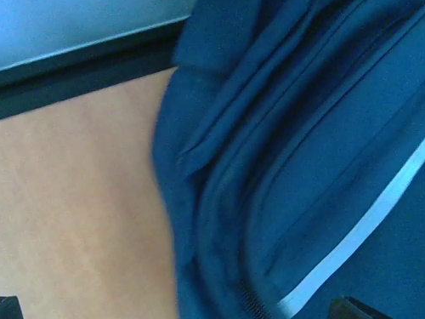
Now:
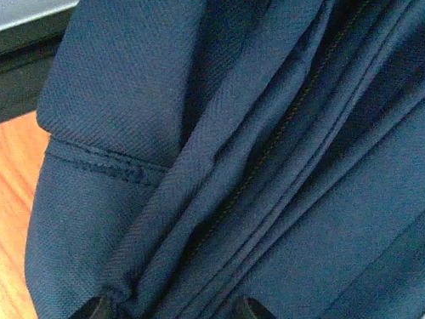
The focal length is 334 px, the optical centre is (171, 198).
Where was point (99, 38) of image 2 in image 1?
[211, 32]
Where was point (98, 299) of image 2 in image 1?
on the gripper
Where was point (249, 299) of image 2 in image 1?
on the gripper
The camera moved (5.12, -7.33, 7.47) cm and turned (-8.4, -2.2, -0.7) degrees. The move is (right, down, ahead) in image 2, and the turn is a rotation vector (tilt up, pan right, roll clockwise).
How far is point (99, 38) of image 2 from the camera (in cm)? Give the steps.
Same point in image 1: (211, 32)
Lens distortion: small
Without the rotation = (211, 32) rotated by (8.4, 2.2, 0.7) degrees = (231, -35)
Disparity in x = 231 − 99 = 132 px
Pixels from centre = 231 − 171 = 60 px
Depth = (focal length × move right − pixels from centre × move ahead) / disparity = (334 × 5.12 − 60 × 7.47) / 132 = (1710.08 − 448.2) / 132 = 1261.88 / 132 = 9.6 cm
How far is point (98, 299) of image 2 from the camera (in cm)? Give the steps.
Same point in image 1: it moves with the camera, so can't triangulate
Estimated depth ≈ 8.6 cm
